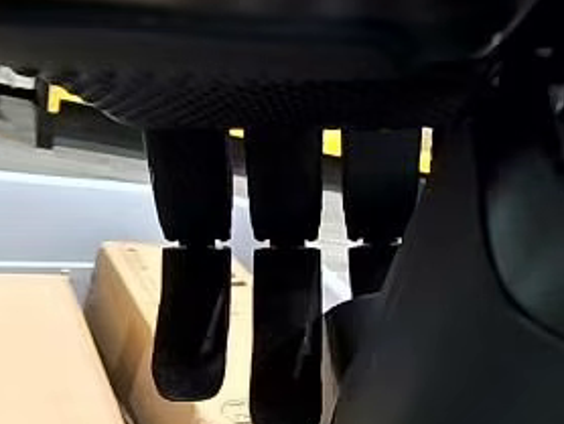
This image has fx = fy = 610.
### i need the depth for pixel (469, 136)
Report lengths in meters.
around 0.06 m

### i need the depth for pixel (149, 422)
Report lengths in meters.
around 0.43 m

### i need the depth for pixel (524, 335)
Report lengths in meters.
around 0.06 m

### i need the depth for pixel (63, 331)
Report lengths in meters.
around 0.47 m

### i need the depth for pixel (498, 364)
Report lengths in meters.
around 0.06 m

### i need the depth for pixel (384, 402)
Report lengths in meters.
around 0.08 m

